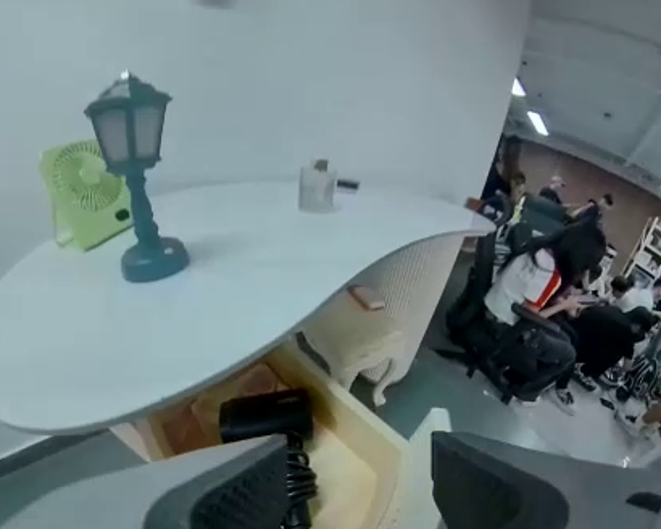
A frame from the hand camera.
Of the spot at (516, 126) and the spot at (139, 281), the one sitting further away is the spot at (516, 126).
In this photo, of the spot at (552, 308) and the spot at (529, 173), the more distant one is the spot at (529, 173).
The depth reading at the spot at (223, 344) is 18 cm.
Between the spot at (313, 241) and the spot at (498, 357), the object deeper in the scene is the spot at (498, 357).
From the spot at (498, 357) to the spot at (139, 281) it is 144 cm.
